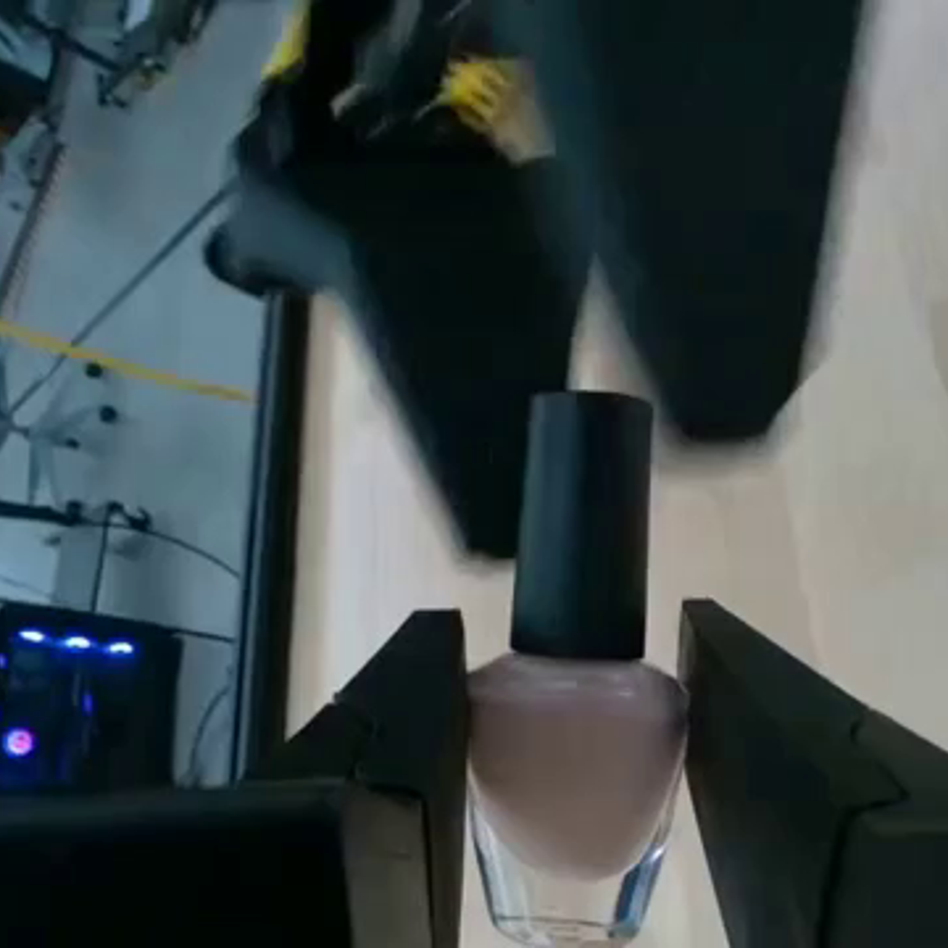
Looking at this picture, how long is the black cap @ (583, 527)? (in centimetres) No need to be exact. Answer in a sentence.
The real-world length of the black cap @ (583, 527) comes to approximately 3 cm.
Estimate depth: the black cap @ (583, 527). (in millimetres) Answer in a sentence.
The depth of the black cap @ (583, 527) is 93 mm.
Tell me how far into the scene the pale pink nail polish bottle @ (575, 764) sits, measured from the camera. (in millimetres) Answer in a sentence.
From where the picture was taken, the pale pink nail polish bottle @ (575, 764) is about 90 mm away.
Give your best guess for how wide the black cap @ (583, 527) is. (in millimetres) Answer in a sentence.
The black cap @ (583, 527) has a width of 14 mm.
